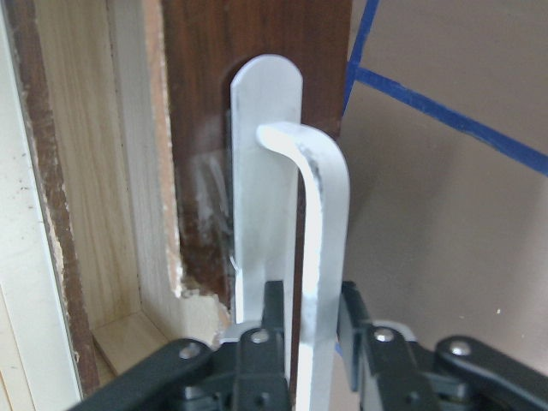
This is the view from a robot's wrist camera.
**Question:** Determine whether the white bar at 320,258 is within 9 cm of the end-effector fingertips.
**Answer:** Yes.

